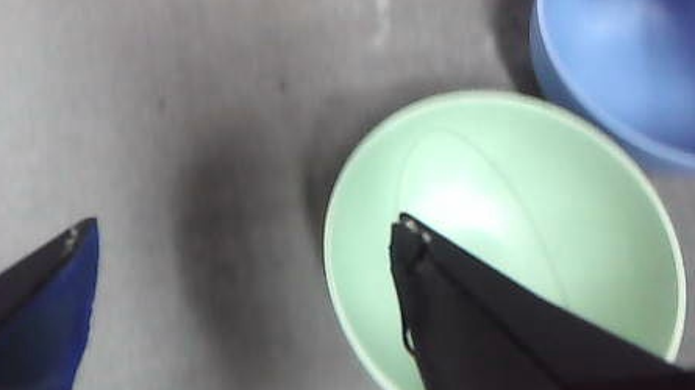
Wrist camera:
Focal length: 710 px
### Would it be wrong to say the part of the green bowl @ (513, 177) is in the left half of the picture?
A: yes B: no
A: yes

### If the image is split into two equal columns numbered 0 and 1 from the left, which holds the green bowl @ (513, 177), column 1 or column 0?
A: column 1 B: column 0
A: column 1

